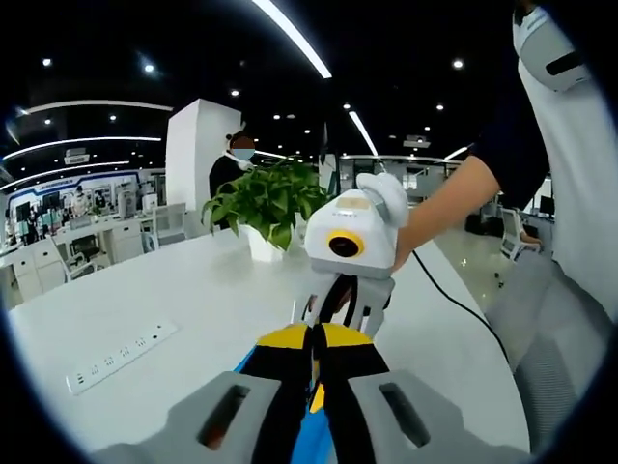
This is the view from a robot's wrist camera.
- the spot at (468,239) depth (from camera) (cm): 383.5
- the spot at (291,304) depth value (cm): 40.9
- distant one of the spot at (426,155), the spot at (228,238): spot at (426,155)
